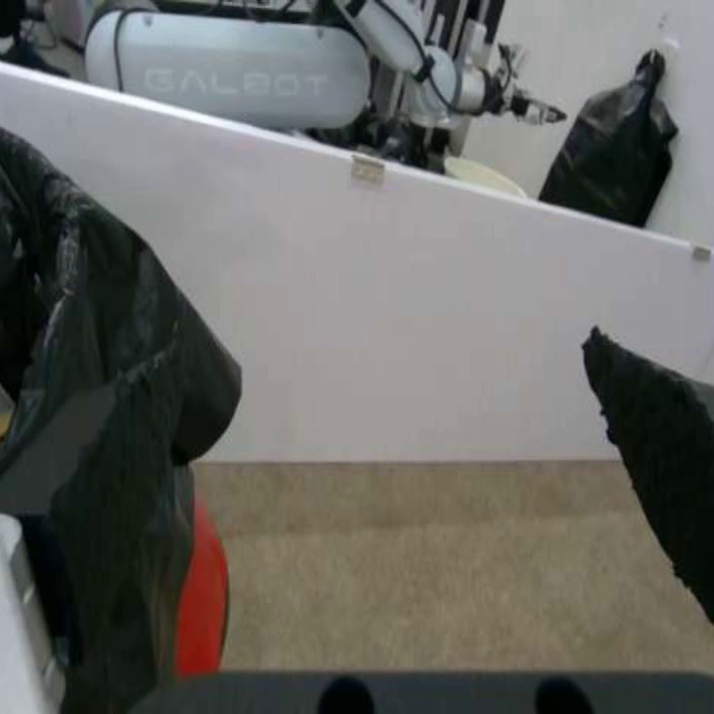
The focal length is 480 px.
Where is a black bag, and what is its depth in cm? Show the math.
Location: (610, 170)
Endpoints: (578, 116), (671, 158)
Size in pixels = sqrt((671 - 578)^2 + (158 - 116)^2) = 102 px
Actual size: about 25.2 cm
Distance = focal length * actual size / size in pixels = 480 * 25.2 / 102 = 118.6 cm
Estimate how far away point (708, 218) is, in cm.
105.2
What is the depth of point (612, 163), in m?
1.203
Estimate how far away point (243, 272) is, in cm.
63.4
